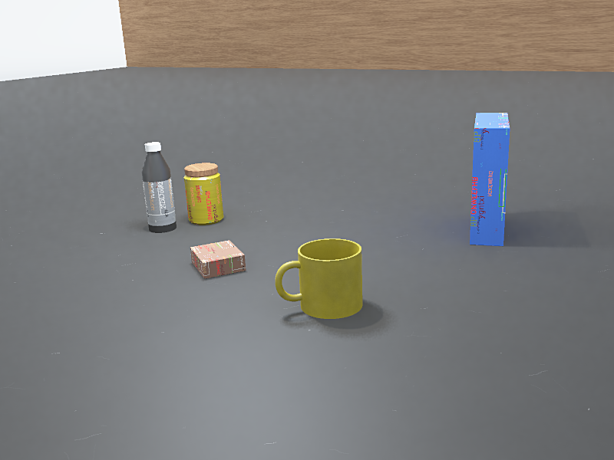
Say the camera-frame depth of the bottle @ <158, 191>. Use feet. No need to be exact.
4
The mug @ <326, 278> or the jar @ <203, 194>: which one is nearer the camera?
mug
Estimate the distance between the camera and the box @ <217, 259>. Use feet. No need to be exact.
3
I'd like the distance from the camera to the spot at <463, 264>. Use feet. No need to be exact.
3
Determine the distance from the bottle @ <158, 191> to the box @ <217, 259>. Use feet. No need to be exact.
1
